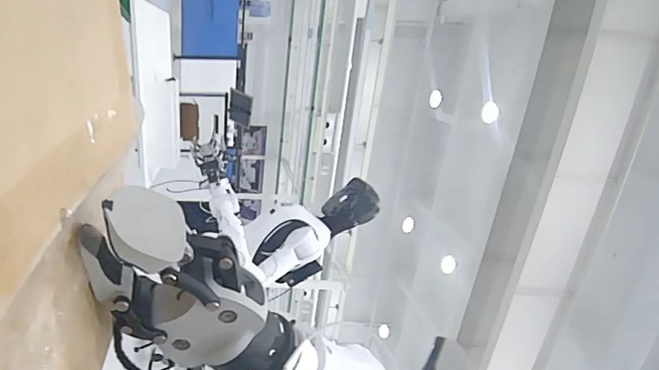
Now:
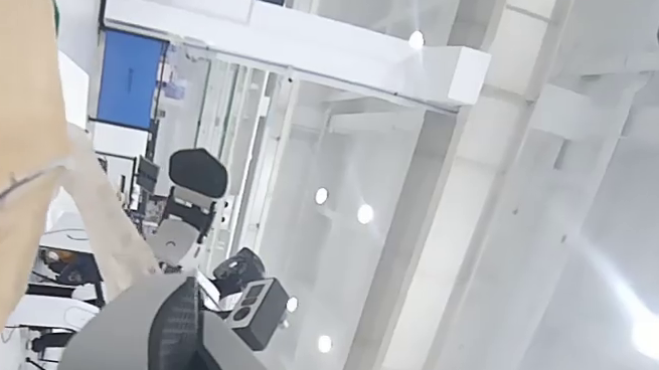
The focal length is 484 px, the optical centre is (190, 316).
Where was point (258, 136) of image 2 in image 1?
[357, 42]
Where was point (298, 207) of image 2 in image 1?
[409, 116]
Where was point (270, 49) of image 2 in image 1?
out of view
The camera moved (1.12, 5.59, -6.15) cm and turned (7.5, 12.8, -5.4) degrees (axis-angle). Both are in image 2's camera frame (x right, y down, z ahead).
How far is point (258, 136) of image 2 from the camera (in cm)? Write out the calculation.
Match in image 1: (357, 42)
Lens distortion: small
With the camera's turn undone = (357, 42) rotated by (-7.5, -12.8, 5.4) degrees = (256, 142)
Disparity in y = 142 − 136 = 6 px, too small to triangulate
Estimated depth ≈ 651.9 cm
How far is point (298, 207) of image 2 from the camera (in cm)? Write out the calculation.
Match in image 1: (409, 116)
Lens distortion: small
With the camera's turn undone = (409, 116) rotated by (-7.5, -12.8, 5.4) degrees = (296, 212)
Disparity in y = 212 − 207 = 5 px, too small to triangulate
Estimated depth ≈ 689.0 cm
